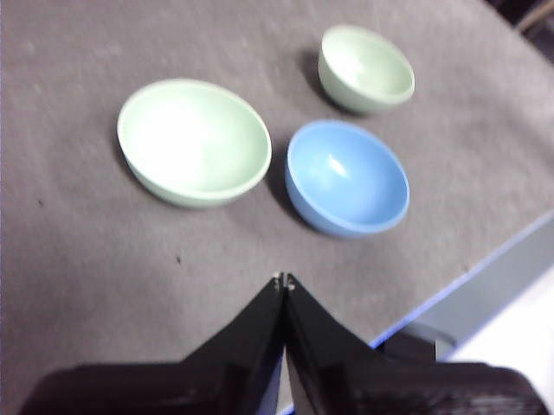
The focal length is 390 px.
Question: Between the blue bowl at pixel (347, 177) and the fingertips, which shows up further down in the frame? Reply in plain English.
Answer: The fingertips are further down in the frame.

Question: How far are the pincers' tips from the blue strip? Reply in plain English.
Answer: The distance separating the blue strip from the fingertips is 382 millimetres.

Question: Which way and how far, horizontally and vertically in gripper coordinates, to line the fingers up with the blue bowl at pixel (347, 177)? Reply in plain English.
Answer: The alignment correction needed for the blue bowl at pixel (347, 177) in the gripper frame is 76 millimetres to the right and 57 millimetres down.

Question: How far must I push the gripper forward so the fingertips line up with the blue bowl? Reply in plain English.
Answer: Along the gripper's pointing direction, the blue bowl lies ahead of the fingertips by 333 millimetres.

